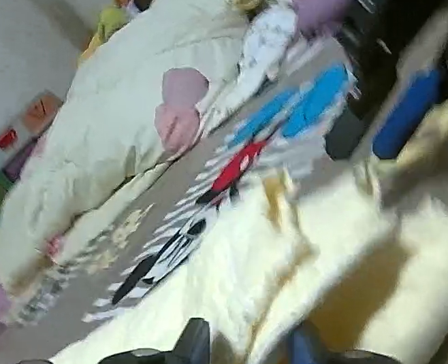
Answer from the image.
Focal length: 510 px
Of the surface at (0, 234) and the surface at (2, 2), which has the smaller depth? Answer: The surface at (0, 234).
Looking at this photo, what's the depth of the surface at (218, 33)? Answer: About 968 mm.
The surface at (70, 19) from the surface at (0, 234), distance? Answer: About 1155 mm.
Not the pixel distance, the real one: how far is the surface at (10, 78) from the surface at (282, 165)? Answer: About 1627 mm.
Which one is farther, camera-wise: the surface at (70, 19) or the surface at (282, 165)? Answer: The surface at (70, 19).
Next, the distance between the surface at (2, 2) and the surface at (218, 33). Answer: About 1307 mm.
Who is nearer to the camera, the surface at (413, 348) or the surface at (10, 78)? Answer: The surface at (413, 348).
